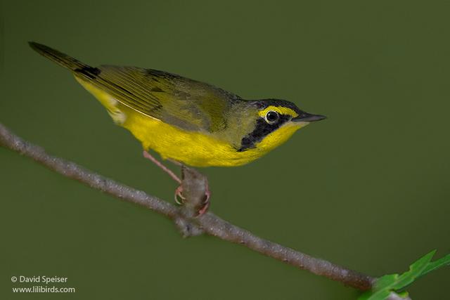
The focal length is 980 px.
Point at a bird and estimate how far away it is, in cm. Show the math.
Location: (185, 115)
Endpoints: (29, 43), (282, 142)
Apparent size = √((282 - 29)² + (142 - 43)²) = 272 px
Actual size ≈ 11.5 cm
Distance = focal length × actual size / apparent size = 980 × 11.5 / 272 = 41.4 cm
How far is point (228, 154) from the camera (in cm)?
40.9
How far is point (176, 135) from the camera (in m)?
0.42
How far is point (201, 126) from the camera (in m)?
0.41
